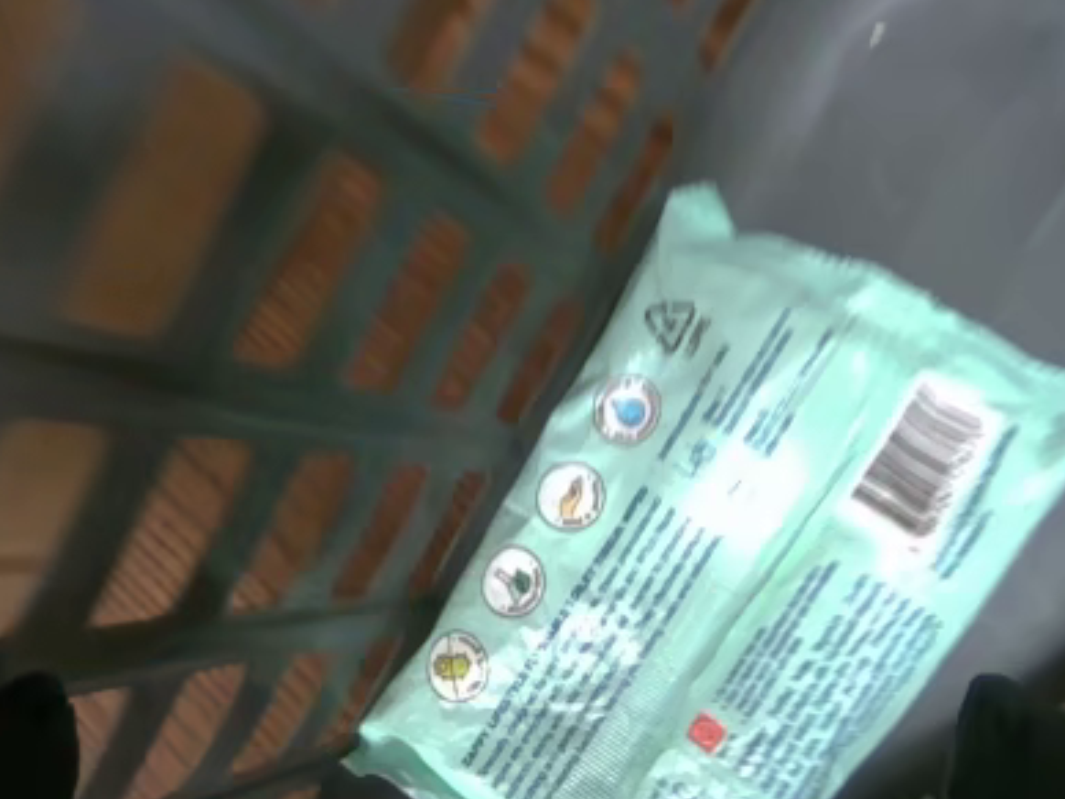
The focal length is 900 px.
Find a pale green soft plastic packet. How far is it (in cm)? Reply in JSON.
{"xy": [811, 451], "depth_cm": 15.2}
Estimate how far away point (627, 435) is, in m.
0.163
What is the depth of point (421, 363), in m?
0.132
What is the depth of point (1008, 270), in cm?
15.8
